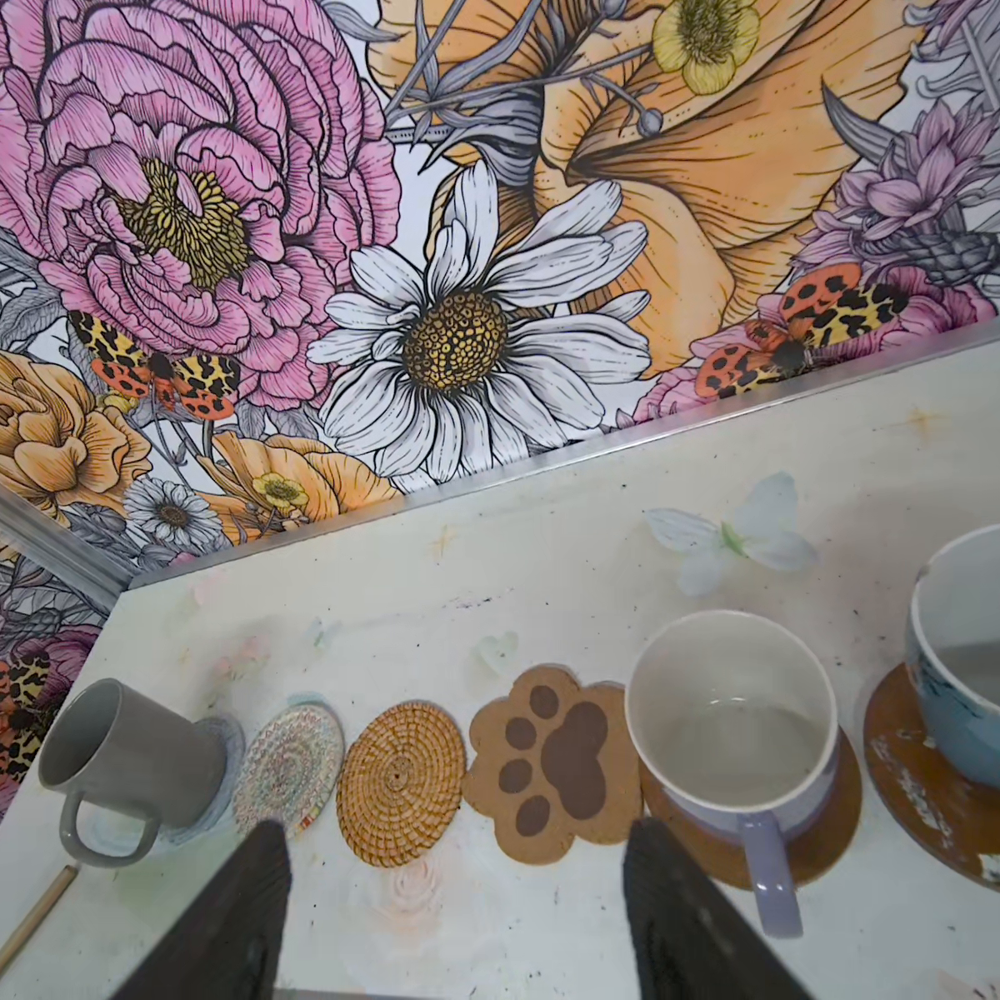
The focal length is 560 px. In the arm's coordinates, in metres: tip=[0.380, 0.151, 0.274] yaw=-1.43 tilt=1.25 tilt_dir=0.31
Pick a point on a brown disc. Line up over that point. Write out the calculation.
Brown disc: at (929, 778)
Where the gripper would land: (703, 994)
Gap right in the picture: about 0.128 m
Gap up in the picture: about 0.072 m
Picture right, in the arm's axes = (cos(yaw), sin(yaw)) = (cos(-1.43), sin(-1.43)) = (0.140, -0.990)
Picture up, in the arm's axes = (-sin(yaw), cos(yaw)) = (0.990, 0.140)
Move = gap right * picture right + gap up * picture up = 0.128 * (0.140, -0.990) + 0.072 * (0.990, 0.140) = (0.089, -0.117) m
Goal = tip + move = (0.380, 0.151) + (0.089, -0.117) = (0.469, 0.034) m
Distance to move = sqrt(0.089^2 + (-0.117)^2) = 0.147 m
Already lined up (within 0.02 m)? 0.147 >= 0.02, so no
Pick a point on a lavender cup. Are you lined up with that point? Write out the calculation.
Lavender cup: at (731, 719)
Where the gripper would land: (703, 994)
Gap right in the picture: about 0.051 m
Gap up in the picture: about 0.114 m
Picture right, in the arm's axes = (cos(yaw), sin(yaw)) = (cos(-1.43), sin(-1.43)) = (0.140, -0.990)
Picture up, in the arm's axes = (-sin(yaw), cos(yaw)) = (0.990, 0.140)
Move = gap right * picture right + gap up * picture up = 0.051 * (0.140, -0.990) + 0.114 * (0.990, 0.140) = (0.120, -0.035) m
Goal = tip + move = (0.380, 0.151) + (0.120, -0.035) = (0.500, 0.116) m
Distance to move = sqrt(0.120^2 + (-0.035)^2) = 0.125 m
Lined up (within 0.02 m)? 0.125 >= 0.02, so no
